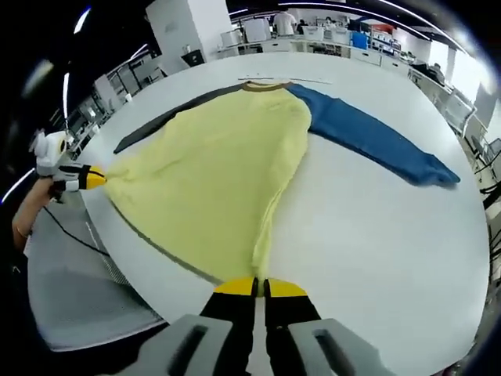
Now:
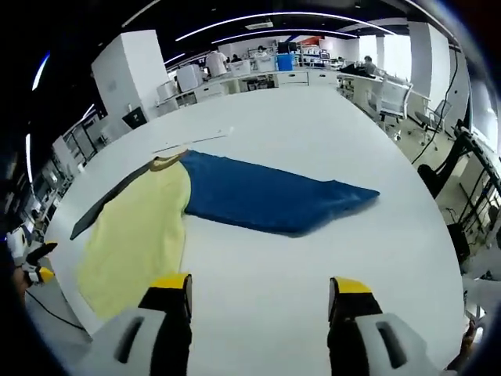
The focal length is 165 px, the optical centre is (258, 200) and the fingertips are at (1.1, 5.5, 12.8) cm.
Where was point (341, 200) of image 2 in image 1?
[439, 171]
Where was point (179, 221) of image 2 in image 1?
[303, 135]
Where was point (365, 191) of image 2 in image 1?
[452, 174]
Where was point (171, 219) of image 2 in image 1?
[291, 132]
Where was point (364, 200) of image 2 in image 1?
[451, 180]
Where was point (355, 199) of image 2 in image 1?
[447, 176]
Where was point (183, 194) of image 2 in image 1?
[303, 114]
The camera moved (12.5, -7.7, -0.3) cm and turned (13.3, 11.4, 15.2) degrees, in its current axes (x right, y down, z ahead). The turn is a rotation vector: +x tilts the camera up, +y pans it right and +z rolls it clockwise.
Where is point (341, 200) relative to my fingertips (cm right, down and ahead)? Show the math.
Same point in image 1: (439, 171)
Lens distortion: too large to triangulate
Depth by eye ≈ 20.8 cm
Right of the camera ≈ 11.5 cm
Down from the camera ≈ -0.1 cm
Offset = (right, down, depth) − fingertips = (11.5, -0.1, 20.8) − (1.1, 5.5, 12.8) = (10.4, -5.6, 8.0) cm
Would the fingertips close on that exact spot? no
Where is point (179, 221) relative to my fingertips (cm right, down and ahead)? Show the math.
Same point in image 1: (303, 135)
Lens distortion: too large to triangulate
Depth by eye ≈ 23.3 cm
Right of the camera ≈ -12.3 cm
Down from the camera ≈ 3.2 cm
Offset = (right, down, depth) − fingertips = (-12.3, 3.2, 23.3) − (1.1, 5.5, 12.8) = (-13.4, -2.3, 10.5) cm
Would the fingertips close on that exact spot? no
